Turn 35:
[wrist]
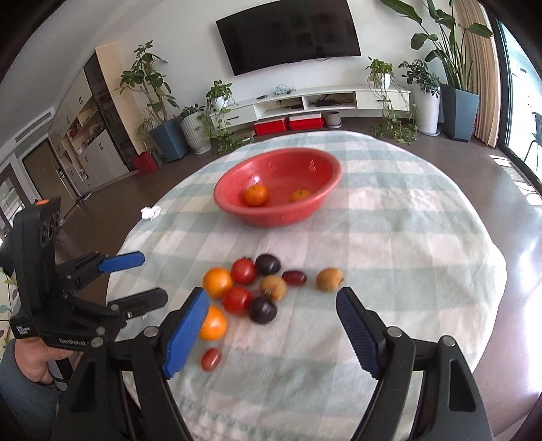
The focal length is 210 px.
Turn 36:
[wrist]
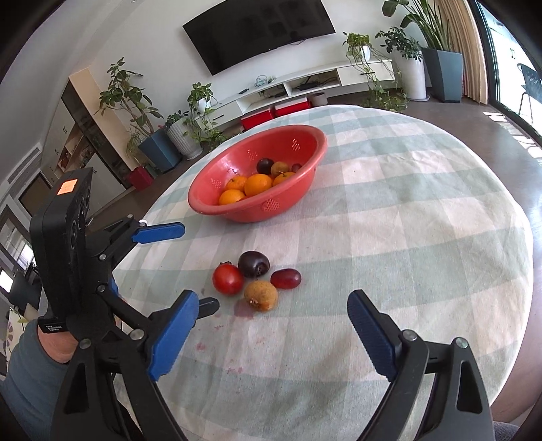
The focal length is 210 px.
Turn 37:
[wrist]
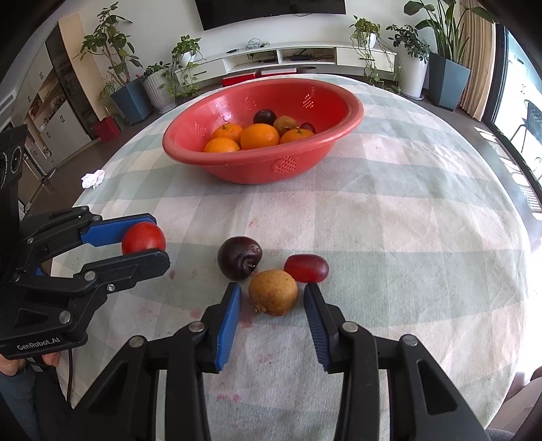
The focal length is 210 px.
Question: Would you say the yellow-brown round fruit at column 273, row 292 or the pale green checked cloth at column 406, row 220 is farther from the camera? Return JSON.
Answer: {"result": "pale green checked cloth"}

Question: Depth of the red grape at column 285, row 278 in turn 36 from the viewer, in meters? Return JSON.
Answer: {"result_m": 0.17}

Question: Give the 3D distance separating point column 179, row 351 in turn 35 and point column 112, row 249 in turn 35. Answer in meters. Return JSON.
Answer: {"result_m": 1.87}

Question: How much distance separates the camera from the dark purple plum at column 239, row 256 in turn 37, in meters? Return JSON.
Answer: {"result_m": 0.13}

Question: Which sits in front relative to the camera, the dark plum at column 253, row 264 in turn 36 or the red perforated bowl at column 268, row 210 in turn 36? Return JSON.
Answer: {"result": "dark plum"}

